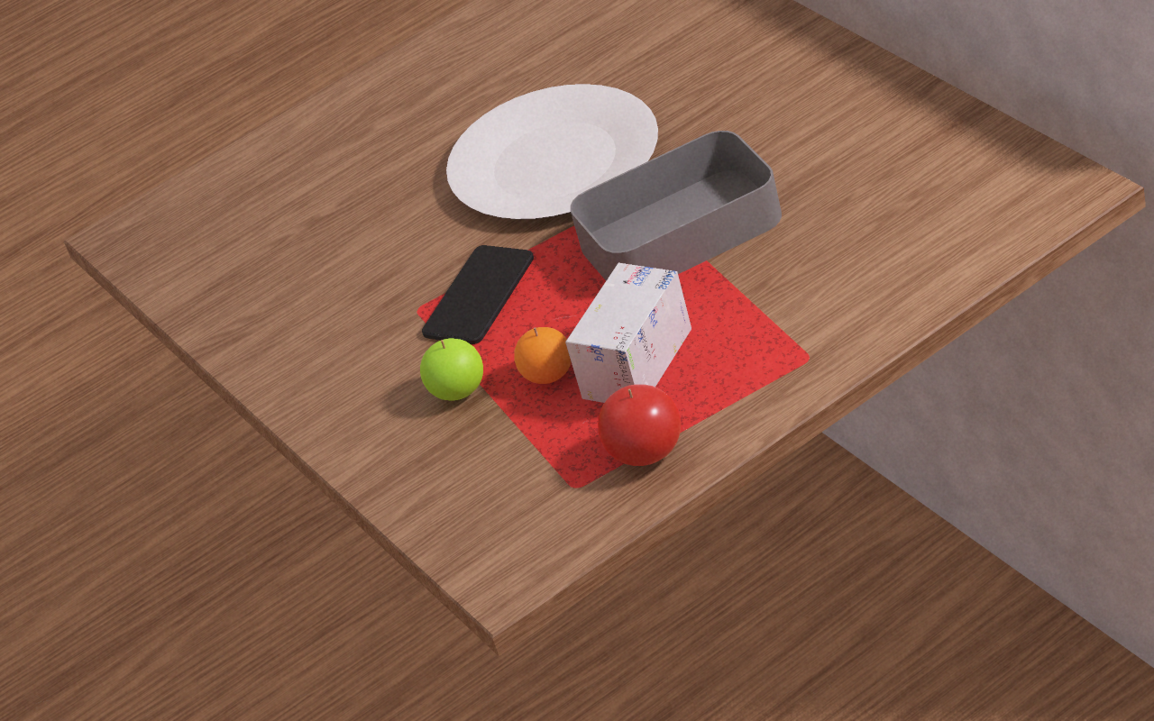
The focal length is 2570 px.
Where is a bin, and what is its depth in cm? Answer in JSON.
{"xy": [679, 206], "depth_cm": 285.0}
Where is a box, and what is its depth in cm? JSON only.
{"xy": [628, 331], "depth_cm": 258.8}
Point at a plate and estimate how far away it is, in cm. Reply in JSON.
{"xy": [549, 150], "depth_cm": 298.1}
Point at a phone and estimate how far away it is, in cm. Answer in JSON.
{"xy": [478, 294], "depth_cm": 280.4}
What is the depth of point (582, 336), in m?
2.60
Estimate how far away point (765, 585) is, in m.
3.67
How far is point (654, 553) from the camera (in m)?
3.77
